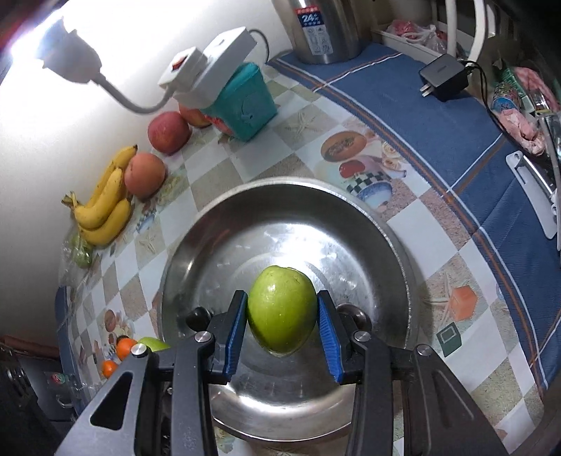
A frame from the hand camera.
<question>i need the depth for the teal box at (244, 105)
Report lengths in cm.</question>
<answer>21.4 centimetres</answer>
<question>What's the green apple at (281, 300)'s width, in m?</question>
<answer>0.036 metres</answer>
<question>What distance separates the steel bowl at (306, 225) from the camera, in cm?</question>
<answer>19.3 centimetres</answer>
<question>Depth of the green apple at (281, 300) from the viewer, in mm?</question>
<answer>100 millimetres</answer>
